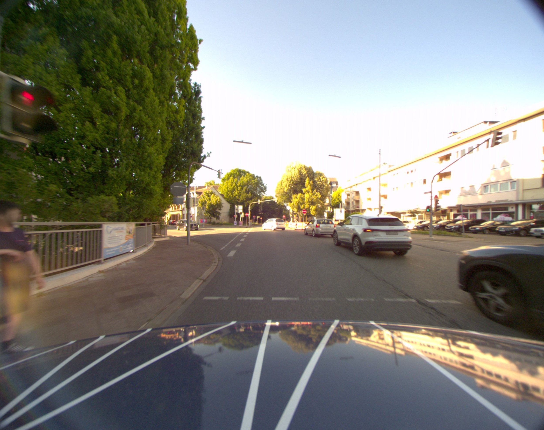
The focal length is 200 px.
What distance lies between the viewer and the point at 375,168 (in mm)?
52324

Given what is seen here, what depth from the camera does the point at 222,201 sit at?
6249 centimetres

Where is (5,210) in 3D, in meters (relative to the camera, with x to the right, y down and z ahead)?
(-7.52, -0.13, 5.55)

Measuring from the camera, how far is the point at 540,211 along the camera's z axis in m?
20.6

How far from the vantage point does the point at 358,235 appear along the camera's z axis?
295 inches

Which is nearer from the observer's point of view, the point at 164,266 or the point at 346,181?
the point at 164,266

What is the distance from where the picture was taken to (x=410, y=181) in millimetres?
38566

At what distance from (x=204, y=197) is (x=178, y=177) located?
142ft

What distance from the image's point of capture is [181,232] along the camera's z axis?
85.5ft

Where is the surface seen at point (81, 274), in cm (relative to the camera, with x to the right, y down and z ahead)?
(-483, 151, 498)

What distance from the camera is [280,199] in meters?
58.1

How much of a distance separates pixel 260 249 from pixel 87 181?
27.6ft

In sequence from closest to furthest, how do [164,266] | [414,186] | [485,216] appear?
[164,266], [485,216], [414,186]

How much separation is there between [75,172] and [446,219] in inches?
1696

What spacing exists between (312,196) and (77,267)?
48726 millimetres

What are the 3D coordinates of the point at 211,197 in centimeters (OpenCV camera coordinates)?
(-1734, -499, 5692)

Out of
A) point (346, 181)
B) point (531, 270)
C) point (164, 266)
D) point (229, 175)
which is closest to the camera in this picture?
point (531, 270)

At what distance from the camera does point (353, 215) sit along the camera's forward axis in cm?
5411

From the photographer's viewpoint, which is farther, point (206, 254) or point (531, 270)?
point (206, 254)

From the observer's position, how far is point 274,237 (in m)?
17.8

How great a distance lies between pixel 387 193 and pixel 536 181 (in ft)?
80.2

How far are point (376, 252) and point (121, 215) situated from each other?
10658 mm

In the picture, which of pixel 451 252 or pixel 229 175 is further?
pixel 229 175
